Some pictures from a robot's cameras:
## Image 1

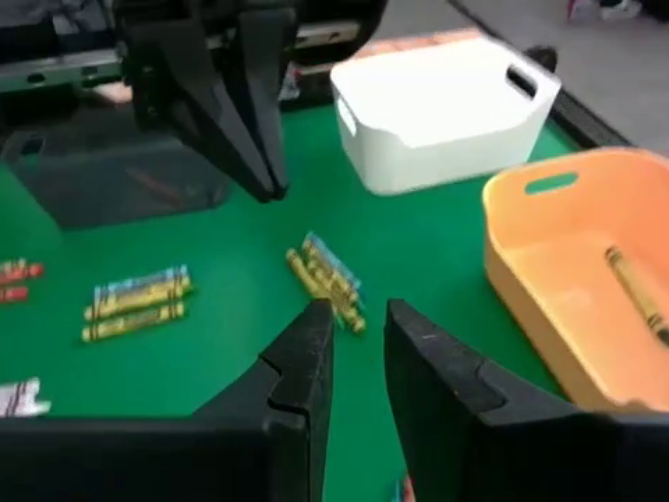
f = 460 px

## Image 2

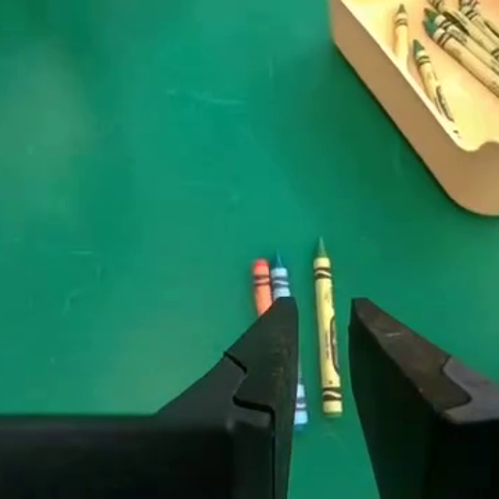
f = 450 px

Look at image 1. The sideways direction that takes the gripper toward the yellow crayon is left.
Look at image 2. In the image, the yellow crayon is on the right.
